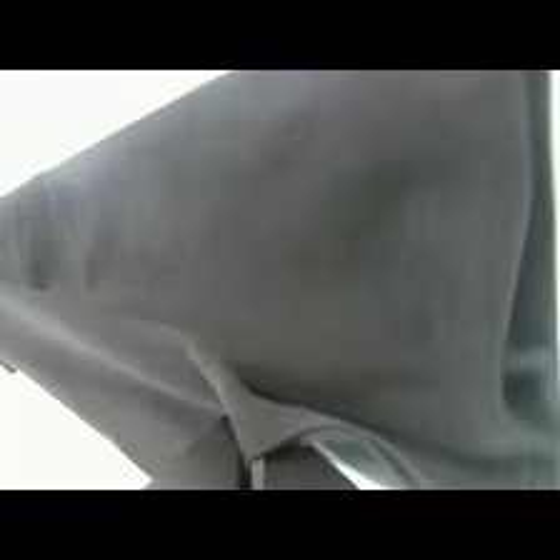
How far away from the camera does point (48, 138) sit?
454 mm

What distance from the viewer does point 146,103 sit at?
34.2 cm

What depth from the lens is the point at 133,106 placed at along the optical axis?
353mm

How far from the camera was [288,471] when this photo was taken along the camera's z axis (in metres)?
0.14

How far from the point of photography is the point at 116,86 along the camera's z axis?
362 mm

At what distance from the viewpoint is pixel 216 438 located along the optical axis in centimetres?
16.1
